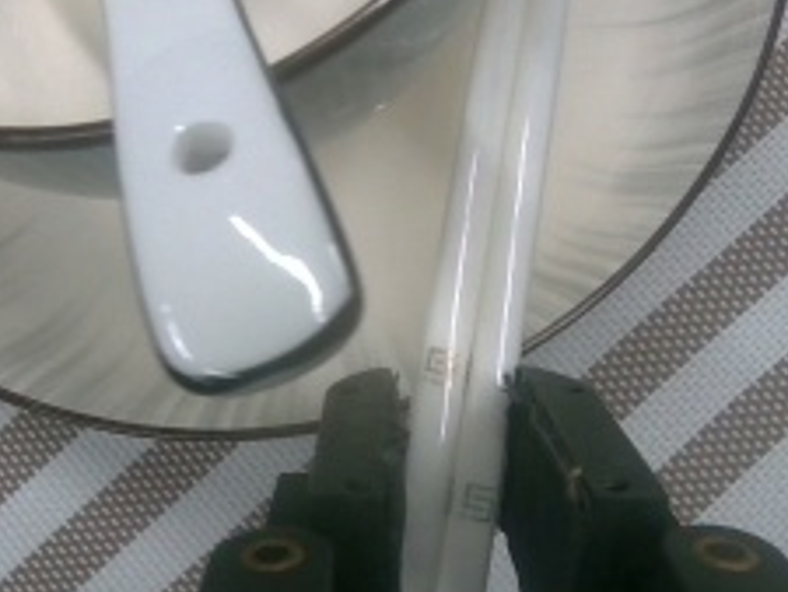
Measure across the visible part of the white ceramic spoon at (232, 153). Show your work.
True span ≈ 1.5 cm
Endpoints: (125, 183), (294, 136)
Span in pixels = √((294 - 125)² + (183 - 136)²) = 175 px
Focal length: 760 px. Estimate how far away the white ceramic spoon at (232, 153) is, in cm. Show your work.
Distance = focal length × true span / span in pixels = 760 × 1.5 / 175 = 6.5 cm
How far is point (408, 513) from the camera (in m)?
0.092
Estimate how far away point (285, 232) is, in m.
0.062
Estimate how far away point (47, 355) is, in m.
0.126
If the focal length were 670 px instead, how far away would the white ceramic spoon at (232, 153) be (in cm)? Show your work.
Distance = focal length × true span / span in pixels = 670 × 1.5 / 175 = 5.7 cm
